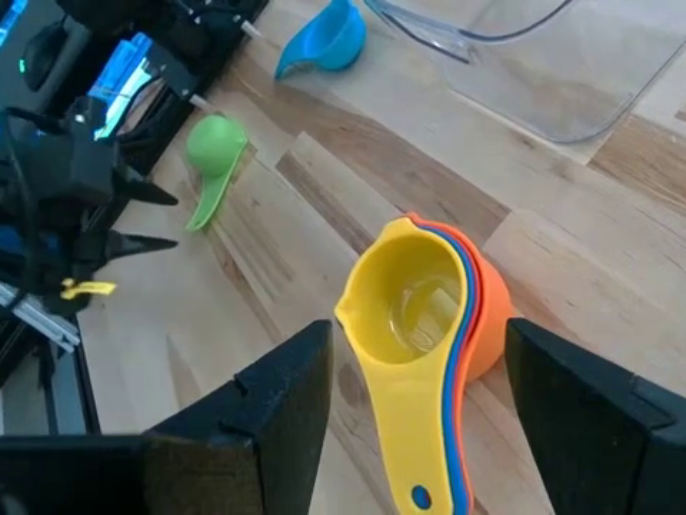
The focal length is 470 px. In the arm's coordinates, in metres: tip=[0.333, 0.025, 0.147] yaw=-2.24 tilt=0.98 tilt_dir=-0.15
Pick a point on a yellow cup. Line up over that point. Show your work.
Yellow cup: pixel (408, 306)
Going straight down, the gripper lands at: (597, 409)
Error right in the picture ≈ -0.085 m
Error up in the picture ≈ 0.061 m
Picture right, in the arm's axes = (cos(yaw), sin(yaw)) = (cos(-2.24), sin(-2.24)) = (-0.620, -0.784)
Picture up, in the arm's axes = (-sin(yaw), cos(yaw)) = (0.784, -0.620)
Move = error right * picture right + error up * picture up = -0.085 * (-0.620, -0.784) + 0.061 * (0.784, -0.620) = (0.101, 0.029) m
Goal = tip + move = (0.333, 0.025) + (0.101, 0.029) = (0.434, 0.054) m
Distance to move = sqrt(0.101^2 + 0.029^2) = 0.105 m
Lined up to begin with (within 0.02 m)? 0.105 >= 0.02, so no
